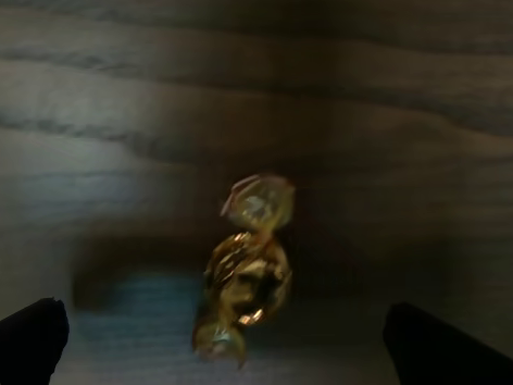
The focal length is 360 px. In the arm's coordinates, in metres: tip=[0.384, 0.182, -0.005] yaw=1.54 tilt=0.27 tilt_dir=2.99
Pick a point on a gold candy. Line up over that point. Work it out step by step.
Gold candy: pixel (248, 265)
Going straight down, the gripper lands at: (230, 299)
Error right in the image ~ 0.005 m
Error up in the image ~ 0.010 m
Image right, in the arm's axes = (cos(yaw), sin(yaw)) = (cos(1.54), sin(1.54)) = (0.031, 1.000)
Image up, in the arm's axes = (-sin(yaw), cos(yaw)) = (-1.000, 0.031)
Move = error right * image right + error up * image up = 0.005 * (0.031, 1.000) + 0.010 * (-1.000, 0.031) = (-0.010, 0.005) m
New position = tip + move = (0.384, 0.182) + (-0.010, 0.005) = (0.374, 0.187) m
Distance to move = sqrt((-0.010)**2 + 0.005**2) = 0.011 m
Lined up before moving (within 0.02 m)? 0.011 < 0.02, so yes
